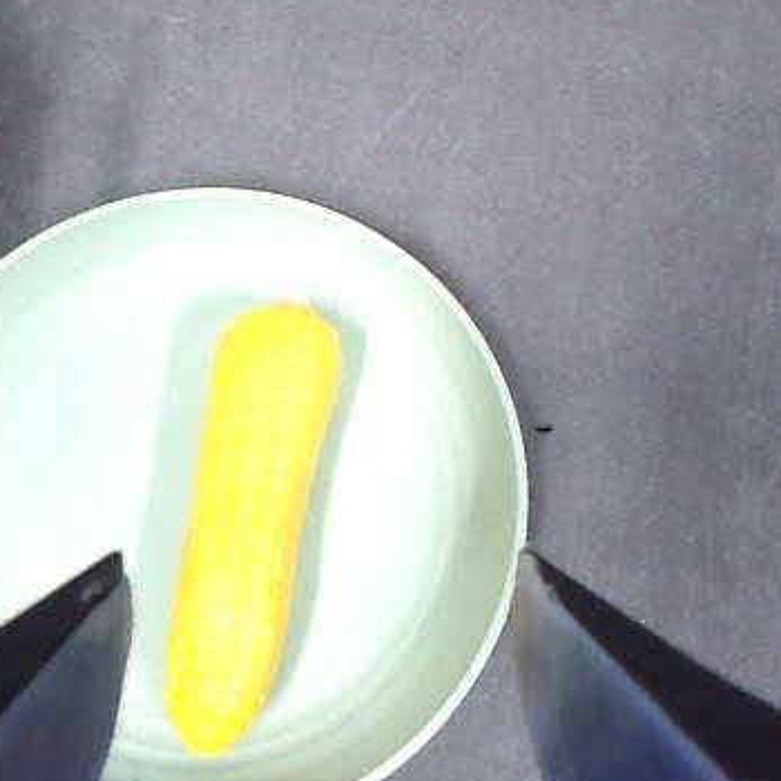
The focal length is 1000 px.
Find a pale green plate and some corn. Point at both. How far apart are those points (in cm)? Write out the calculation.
Pale green plate: pixel (34, 451), depth ≈ 32.6 cm
Corn: pixel (277, 358), depth ≈ 29.8 cm
Gap in the image plane ≈ 8.5 cm
Depth gap = 32.6 - 29.8 = 2.8 cm
Distance = sqrt(gap in the image plane^2 + depth gap^2) = sqrt(8.5^2 + 2.8^2) = 8.9 cm
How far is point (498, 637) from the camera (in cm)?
31.2
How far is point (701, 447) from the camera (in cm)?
32.7
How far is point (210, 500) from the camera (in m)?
0.287
